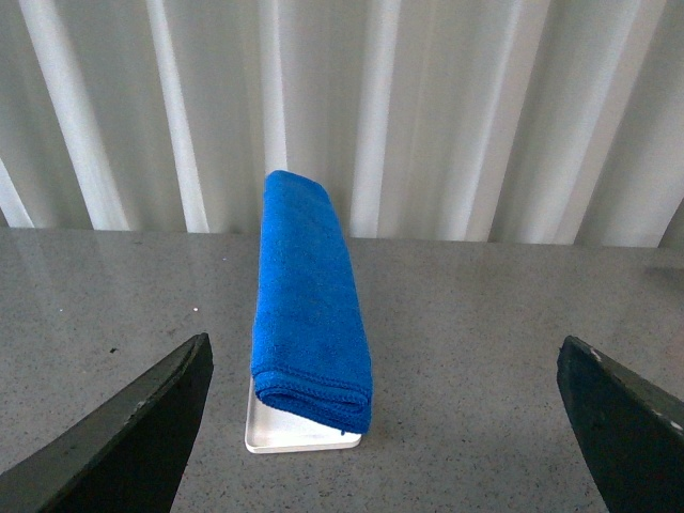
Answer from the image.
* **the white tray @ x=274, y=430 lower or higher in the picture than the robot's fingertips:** lower
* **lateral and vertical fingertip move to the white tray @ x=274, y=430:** 71 mm to the left, then 262 mm down
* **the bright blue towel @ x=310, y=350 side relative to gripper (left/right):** left
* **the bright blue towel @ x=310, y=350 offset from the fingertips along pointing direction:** 159 mm
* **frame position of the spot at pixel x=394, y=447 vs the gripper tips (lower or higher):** lower
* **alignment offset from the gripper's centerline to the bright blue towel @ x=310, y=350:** 31 mm to the left, then 140 mm down
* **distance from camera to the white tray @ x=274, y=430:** 394 mm
